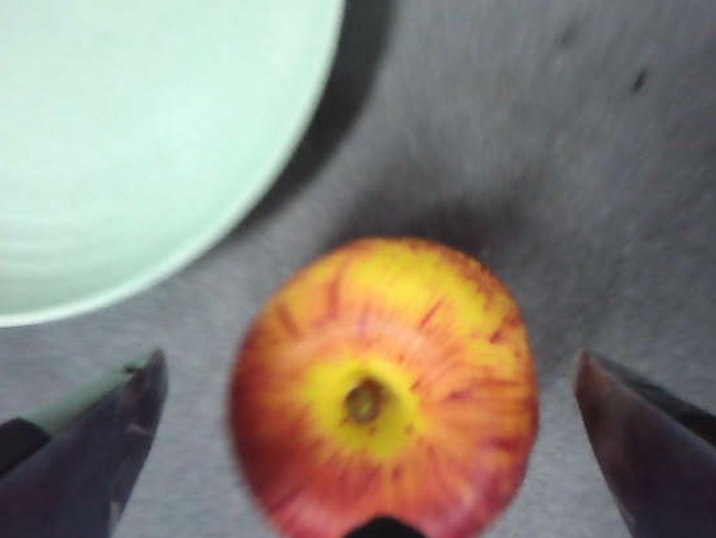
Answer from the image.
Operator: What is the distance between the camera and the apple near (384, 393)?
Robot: 11.9 centimeters
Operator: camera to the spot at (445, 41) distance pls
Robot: 17.5 centimeters
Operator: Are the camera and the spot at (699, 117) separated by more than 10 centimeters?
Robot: Yes
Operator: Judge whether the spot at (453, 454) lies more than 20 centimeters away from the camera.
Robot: No
